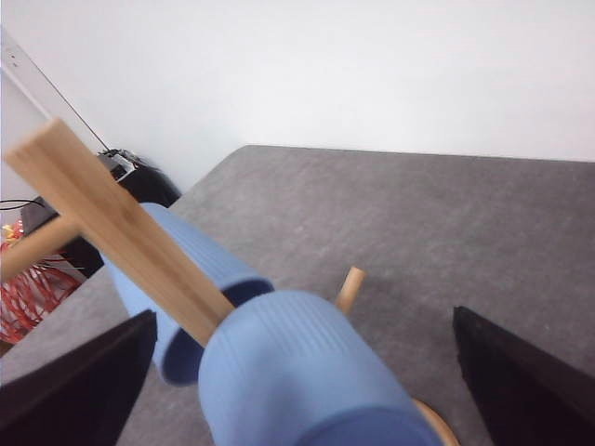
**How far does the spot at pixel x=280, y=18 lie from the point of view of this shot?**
about 0.635m

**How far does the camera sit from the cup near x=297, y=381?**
about 0.152m

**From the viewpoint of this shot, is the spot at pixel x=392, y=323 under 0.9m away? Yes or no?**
yes

